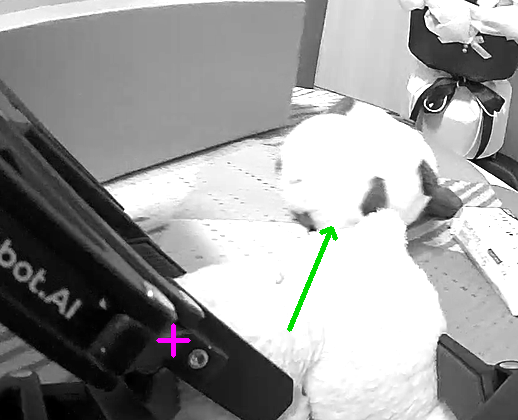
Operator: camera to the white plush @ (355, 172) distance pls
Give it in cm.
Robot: I'd estimate 20.6 cm.
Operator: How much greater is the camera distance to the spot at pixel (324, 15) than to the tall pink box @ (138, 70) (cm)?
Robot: My estimate is 95.5 cm.
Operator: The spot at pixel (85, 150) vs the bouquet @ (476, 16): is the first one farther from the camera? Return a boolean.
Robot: False
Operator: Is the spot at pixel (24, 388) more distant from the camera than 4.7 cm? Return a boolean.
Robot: True
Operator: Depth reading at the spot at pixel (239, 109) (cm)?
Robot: Estimated at 33.9 cm.
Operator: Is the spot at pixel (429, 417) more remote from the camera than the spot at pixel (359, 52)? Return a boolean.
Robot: False
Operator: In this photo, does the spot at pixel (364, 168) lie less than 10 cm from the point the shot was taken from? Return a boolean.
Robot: False
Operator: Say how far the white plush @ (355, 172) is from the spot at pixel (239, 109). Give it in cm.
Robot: Roughly 15.7 cm.
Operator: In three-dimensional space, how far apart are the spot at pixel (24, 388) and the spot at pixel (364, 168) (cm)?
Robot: Somewhere around 17.1 cm.
